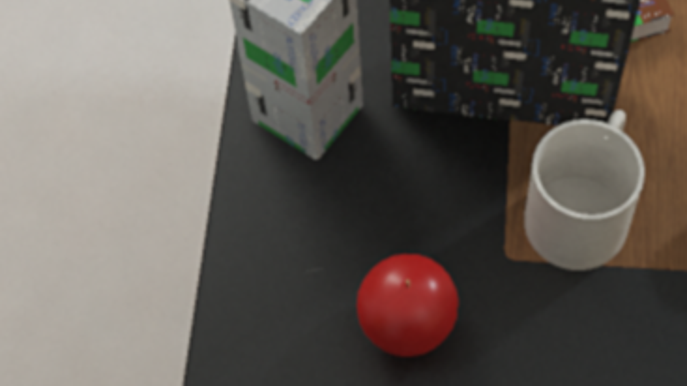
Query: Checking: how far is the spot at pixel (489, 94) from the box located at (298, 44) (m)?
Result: 0.211
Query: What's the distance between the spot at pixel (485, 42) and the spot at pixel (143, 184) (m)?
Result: 1.155
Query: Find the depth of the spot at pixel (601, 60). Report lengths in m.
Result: 1.116
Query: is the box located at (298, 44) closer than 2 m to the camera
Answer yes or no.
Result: yes
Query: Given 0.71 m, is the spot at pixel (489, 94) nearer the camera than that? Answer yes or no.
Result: no
